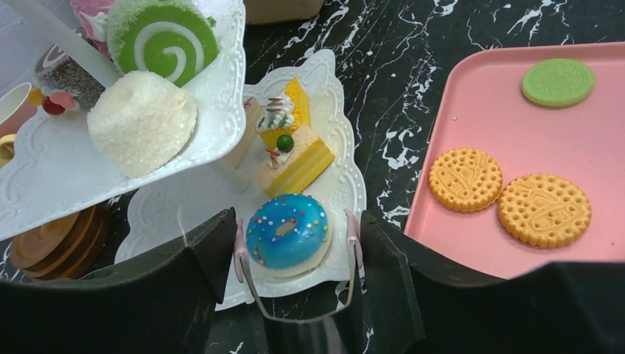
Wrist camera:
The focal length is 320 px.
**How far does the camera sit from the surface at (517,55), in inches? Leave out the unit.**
10.3

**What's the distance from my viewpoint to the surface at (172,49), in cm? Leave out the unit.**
17.9

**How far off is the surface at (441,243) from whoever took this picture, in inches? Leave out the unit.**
8.6

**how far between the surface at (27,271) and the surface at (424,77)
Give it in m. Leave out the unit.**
0.454

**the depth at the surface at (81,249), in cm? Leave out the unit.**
33.8

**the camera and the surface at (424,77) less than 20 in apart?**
Yes

